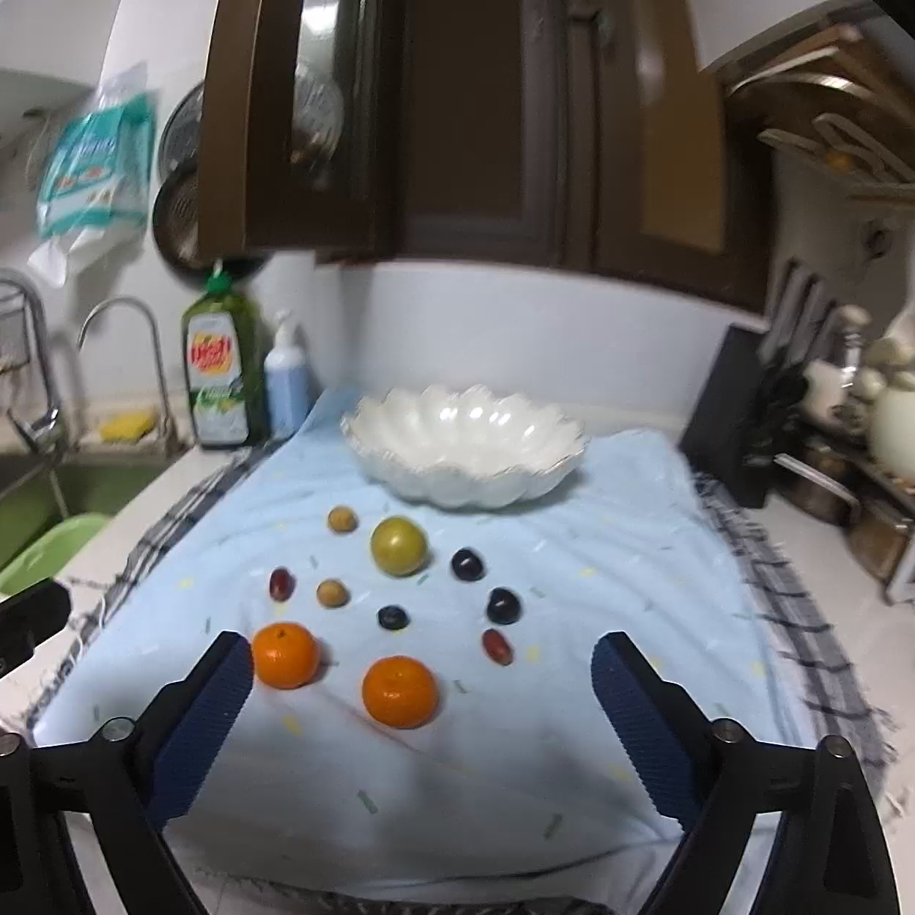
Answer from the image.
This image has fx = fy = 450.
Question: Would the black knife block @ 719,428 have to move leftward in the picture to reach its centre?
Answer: yes

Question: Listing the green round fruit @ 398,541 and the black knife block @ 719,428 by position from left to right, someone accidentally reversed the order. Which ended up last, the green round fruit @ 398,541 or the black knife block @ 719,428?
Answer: the green round fruit

